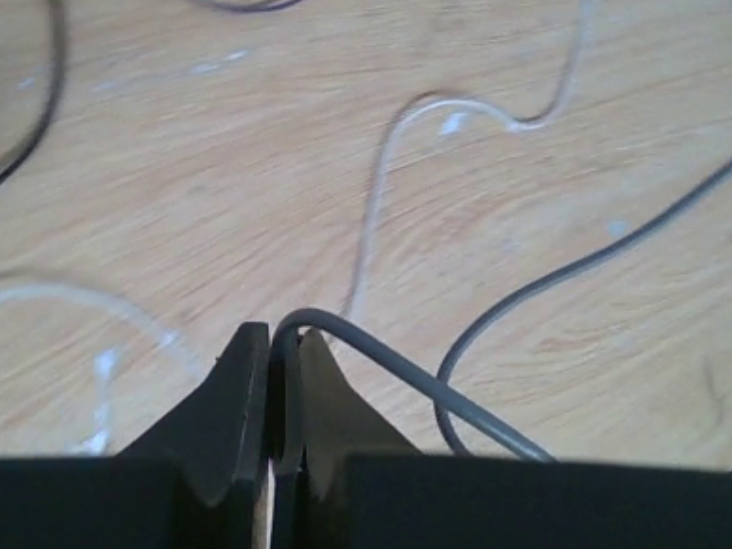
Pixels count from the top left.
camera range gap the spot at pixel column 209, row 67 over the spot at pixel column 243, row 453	7.4 in
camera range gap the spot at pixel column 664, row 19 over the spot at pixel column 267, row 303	4.7 in
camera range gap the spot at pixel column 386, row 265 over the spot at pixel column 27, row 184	3.2 in
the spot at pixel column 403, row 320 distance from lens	12.8 in
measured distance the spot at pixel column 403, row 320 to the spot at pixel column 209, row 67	5.3 in
